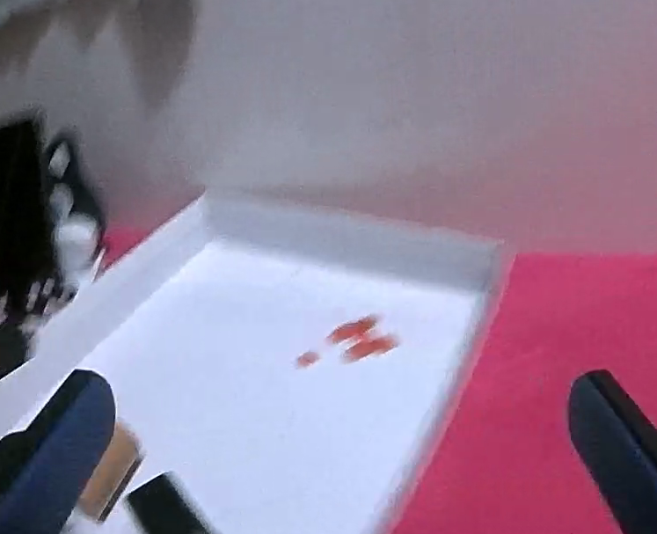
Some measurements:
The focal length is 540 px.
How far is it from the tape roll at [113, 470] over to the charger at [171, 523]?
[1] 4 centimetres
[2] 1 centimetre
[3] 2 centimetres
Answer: 1
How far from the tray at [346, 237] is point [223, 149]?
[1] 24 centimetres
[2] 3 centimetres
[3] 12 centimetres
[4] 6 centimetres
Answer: 3
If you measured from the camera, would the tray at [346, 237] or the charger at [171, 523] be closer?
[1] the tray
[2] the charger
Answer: 2
